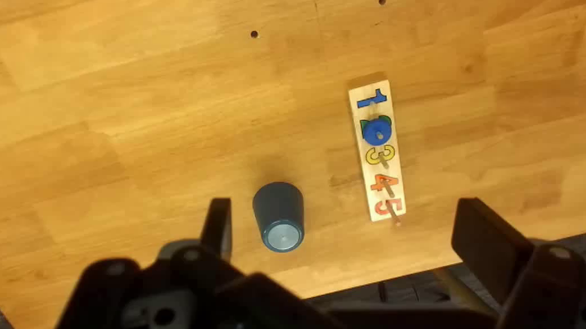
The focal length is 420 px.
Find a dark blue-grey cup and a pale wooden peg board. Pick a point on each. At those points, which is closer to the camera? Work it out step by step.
Dark blue-grey cup: pixel (278, 211), depth ≈ 56.9 cm
Pale wooden peg board: pixel (377, 194), depth ≈ 63.6 cm
Comparison: 56.9 < 63.6
Closer: dark blue-grey cup
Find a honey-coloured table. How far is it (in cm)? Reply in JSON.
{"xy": [134, 104], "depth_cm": 55.8}
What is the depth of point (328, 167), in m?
0.60
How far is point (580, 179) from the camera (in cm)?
64.3
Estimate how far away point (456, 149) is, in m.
0.60
